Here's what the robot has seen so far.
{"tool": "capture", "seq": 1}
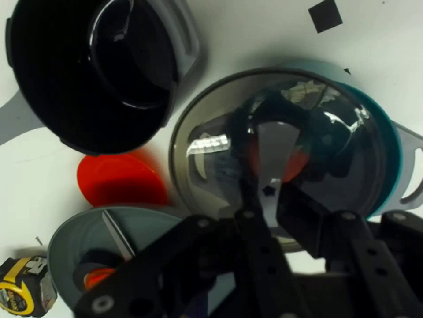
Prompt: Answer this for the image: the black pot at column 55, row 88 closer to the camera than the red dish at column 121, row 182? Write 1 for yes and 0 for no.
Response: 1

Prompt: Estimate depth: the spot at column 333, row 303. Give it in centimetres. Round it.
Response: 9 centimetres.

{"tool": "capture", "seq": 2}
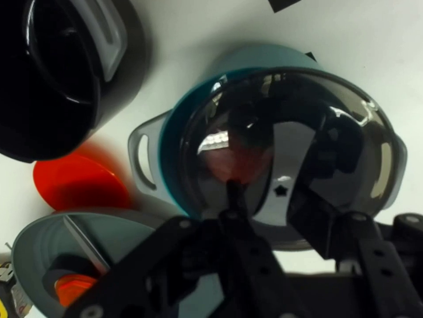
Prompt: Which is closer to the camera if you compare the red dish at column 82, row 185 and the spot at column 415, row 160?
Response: The spot at column 415, row 160.

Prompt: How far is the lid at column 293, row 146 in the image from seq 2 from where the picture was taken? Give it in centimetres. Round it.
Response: 16 centimetres.

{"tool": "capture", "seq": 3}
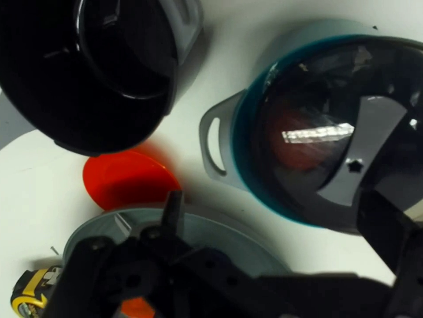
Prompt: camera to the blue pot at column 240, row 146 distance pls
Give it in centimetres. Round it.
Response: 19 centimetres.

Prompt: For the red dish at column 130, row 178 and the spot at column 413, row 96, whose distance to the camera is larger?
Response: The red dish at column 130, row 178.

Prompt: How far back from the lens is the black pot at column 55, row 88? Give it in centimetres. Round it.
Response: 22 centimetres.

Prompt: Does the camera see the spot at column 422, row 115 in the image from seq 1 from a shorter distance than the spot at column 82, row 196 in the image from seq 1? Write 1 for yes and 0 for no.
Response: 1

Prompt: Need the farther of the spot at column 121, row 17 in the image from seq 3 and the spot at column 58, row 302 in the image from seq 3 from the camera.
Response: The spot at column 121, row 17 in the image from seq 3.

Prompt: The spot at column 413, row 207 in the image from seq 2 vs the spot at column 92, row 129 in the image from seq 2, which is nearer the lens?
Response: The spot at column 92, row 129 in the image from seq 2.

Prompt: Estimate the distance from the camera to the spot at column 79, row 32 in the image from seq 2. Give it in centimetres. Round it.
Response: 15 centimetres.

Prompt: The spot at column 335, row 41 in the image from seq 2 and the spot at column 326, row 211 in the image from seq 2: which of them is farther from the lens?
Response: The spot at column 335, row 41 in the image from seq 2.

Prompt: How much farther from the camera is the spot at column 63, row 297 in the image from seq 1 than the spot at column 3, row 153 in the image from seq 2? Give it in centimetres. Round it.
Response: 18 centimetres.

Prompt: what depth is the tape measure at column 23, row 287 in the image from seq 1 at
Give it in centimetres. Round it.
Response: 38 centimetres.

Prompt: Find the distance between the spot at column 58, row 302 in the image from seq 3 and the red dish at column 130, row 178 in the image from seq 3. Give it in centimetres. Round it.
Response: 22 centimetres.

